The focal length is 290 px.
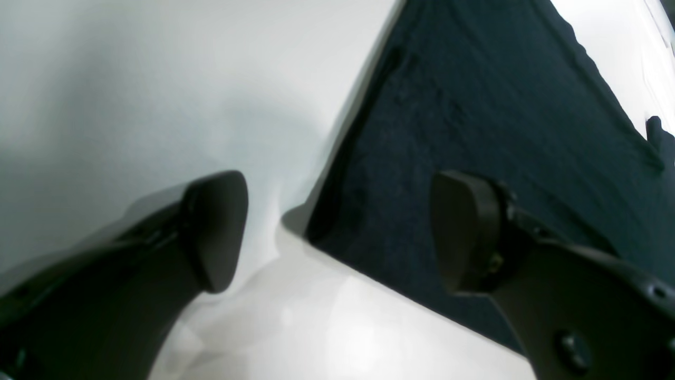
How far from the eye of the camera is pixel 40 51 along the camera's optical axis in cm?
10.7

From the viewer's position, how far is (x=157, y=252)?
0.06 m

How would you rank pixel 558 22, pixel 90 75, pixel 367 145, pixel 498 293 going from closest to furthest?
pixel 498 293 → pixel 90 75 → pixel 367 145 → pixel 558 22

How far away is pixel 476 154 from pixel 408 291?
0.356 ft

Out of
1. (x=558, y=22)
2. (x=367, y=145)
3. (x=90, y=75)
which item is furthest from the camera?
(x=558, y=22)

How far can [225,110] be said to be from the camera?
0.13 m

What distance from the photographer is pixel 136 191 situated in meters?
0.11

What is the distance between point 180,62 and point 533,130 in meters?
0.26

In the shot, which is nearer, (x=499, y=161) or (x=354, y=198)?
(x=354, y=198)

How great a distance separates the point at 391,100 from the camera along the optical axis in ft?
0.57

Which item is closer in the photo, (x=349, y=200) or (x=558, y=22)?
(x=349, y=200)

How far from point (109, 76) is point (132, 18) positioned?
0.095 ft

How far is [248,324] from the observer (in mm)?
122

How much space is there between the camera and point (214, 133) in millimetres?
129

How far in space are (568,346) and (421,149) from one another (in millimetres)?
134

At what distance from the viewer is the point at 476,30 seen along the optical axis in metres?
0.23

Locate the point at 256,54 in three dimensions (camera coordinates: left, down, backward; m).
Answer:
(0.044, -0.070, -0.144)

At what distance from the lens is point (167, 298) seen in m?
0.07

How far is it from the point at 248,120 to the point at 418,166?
0.10 meters

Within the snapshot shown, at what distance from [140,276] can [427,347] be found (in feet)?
0.49

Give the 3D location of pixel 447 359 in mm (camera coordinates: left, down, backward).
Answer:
(-60, 95, -163)

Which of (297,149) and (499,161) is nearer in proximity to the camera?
(297,149)

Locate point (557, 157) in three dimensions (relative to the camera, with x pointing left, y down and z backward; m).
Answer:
(-0.186, -0.031, -0.247)
